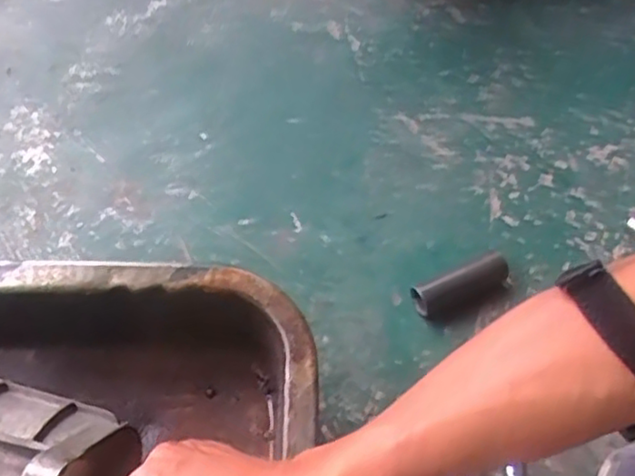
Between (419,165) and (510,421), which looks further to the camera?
(419,165)

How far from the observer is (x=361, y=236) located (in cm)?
59.1

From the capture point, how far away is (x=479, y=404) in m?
0.315

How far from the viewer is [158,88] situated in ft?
2.108

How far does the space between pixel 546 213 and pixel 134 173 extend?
1.219ft

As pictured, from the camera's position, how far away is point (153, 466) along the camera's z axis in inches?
13.18

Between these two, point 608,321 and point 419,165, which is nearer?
point 608,321

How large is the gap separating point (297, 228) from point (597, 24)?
394 millimetres

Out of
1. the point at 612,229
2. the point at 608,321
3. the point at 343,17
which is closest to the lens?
the point at 608,321

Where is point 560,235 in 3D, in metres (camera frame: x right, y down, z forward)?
(0.214, -0.002, 0.596)

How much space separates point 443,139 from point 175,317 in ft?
0.967

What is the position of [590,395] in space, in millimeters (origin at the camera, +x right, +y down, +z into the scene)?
(124, 72, 307)

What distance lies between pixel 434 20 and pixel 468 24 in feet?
0.113

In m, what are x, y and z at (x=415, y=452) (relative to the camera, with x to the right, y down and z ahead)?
(0.045, 0.099, 0.313)

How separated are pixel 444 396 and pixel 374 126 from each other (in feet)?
1.184

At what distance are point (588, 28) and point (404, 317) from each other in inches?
14.94

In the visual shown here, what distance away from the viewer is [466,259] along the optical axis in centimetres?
58.2

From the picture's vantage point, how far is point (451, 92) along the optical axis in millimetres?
662

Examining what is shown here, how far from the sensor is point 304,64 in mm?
652

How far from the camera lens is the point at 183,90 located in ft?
2.104

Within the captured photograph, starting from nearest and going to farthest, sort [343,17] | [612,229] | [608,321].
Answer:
1. [608,321]
2. [612,229]
3. [343,17]

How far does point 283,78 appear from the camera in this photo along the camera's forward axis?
2.142ft

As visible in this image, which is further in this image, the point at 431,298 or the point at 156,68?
the point at 156,68
